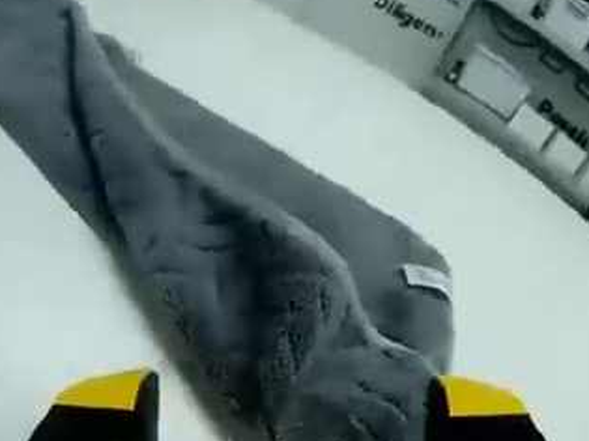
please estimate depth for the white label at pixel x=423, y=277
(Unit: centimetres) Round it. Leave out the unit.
26
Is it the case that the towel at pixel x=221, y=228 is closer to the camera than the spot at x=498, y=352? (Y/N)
Y.
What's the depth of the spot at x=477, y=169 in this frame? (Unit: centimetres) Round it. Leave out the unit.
62
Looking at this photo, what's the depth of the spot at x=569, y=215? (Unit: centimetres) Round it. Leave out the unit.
76
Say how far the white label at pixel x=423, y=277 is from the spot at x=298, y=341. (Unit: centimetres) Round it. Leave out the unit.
14
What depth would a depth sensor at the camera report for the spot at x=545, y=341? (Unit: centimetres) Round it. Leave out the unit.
30
